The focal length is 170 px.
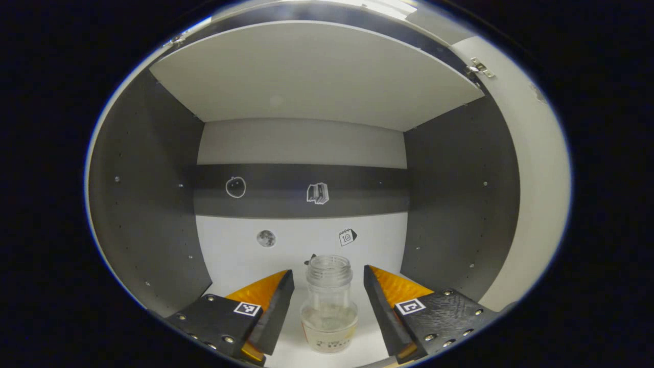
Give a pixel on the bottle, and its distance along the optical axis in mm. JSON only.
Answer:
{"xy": [329, 306], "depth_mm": 115}

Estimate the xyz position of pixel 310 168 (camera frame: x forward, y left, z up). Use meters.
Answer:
(0.332, 0.033, 0.042)

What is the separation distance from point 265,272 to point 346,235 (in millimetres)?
207

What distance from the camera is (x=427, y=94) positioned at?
19.7 cm

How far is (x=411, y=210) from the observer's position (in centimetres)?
37.1

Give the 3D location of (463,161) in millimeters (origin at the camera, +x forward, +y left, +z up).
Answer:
(218, -249, 53)

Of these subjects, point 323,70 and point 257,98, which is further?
point 257,98

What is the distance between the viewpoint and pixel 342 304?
0.119 meters

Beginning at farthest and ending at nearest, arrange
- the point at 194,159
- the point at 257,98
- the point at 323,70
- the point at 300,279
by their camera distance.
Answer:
the point at 300,279, the point at 194,159, the point at 257,98, the point at 323,70

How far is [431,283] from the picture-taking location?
255 mm

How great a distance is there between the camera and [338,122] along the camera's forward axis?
1.150 ft

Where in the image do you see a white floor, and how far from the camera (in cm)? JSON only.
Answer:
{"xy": [246, 265], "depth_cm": 29.2}

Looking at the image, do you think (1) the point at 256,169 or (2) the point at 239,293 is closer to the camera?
(2) the point at 239,293

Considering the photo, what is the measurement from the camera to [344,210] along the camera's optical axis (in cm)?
34.5

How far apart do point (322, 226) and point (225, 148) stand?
28.3 cm

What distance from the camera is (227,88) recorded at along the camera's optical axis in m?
0.178

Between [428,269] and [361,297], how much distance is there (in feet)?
0.579

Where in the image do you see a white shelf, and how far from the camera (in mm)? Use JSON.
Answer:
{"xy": [316, 76], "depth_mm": 185}

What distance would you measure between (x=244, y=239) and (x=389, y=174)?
1.215 ft

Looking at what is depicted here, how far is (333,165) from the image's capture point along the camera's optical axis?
0.342 metres
